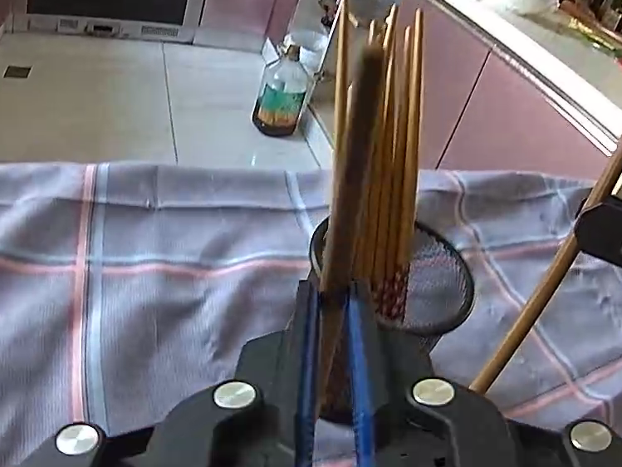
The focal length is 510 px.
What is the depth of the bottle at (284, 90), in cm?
185.2
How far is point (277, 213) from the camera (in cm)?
40.5
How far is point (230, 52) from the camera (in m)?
2.378
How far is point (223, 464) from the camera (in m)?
0.067
